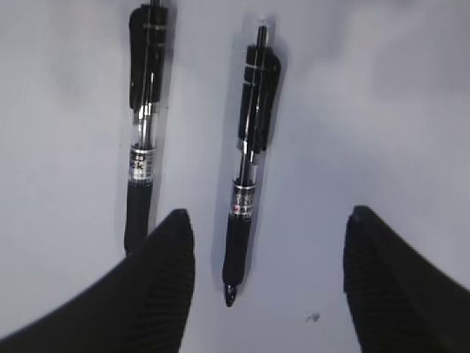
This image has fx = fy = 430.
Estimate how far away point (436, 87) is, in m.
0.19
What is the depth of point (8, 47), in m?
0.20
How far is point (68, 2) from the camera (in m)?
0.19
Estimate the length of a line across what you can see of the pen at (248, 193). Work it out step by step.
Physical span ~ 13.1 cm
Opposite edges: (238, 286), (267, 29)
Span in pixels = sqrt((267 - 238)**2 + (286 - 29)**2) = 259 px
